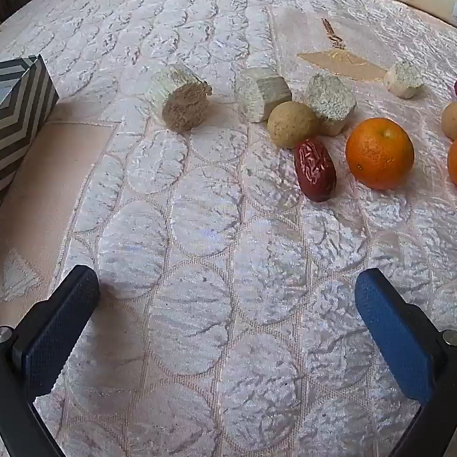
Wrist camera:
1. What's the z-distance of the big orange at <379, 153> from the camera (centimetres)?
12.3
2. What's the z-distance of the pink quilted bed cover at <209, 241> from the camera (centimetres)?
12.3
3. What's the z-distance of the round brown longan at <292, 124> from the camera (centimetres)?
13.9
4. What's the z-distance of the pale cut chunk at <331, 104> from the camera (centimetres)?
15.3
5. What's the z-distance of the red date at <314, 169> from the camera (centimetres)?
12.6
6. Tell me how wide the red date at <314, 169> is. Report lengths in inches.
0.7
